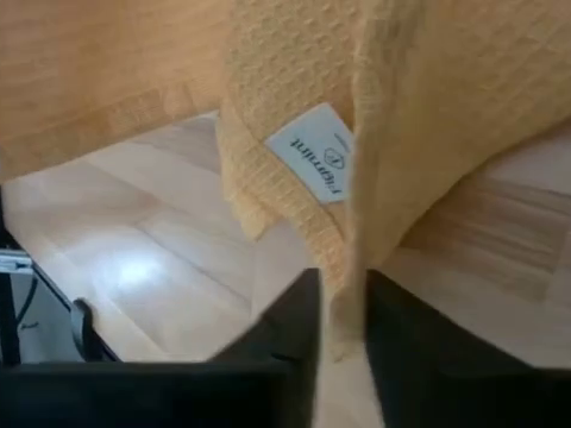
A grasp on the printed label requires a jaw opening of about 0.021 m.
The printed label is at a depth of 0.105 m.
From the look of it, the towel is 0.094 m from the camera.
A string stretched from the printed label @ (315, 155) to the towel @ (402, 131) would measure 0.024 m.
